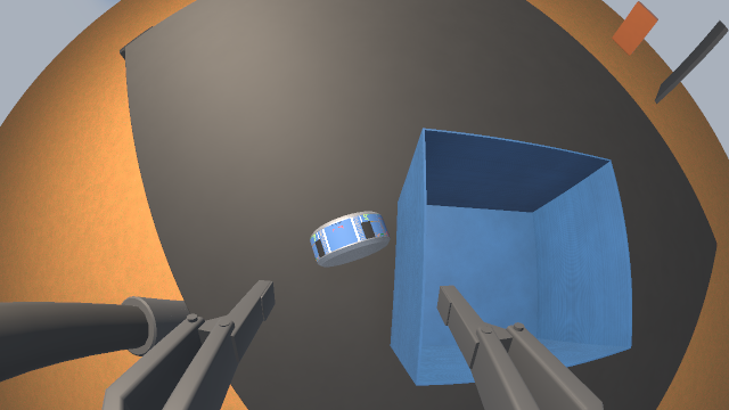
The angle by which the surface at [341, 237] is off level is 12°.
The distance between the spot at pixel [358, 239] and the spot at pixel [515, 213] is 24.4 centimetres.
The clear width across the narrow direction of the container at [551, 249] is 18.1 centimetres.
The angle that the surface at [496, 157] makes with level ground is 90°.
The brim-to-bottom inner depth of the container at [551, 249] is 16.9 centimetres.
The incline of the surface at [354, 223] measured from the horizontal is 11°.
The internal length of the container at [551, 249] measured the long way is 20.3 centimetres.
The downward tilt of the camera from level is 71°.
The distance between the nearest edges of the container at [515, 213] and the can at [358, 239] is 1.1 centimetres.
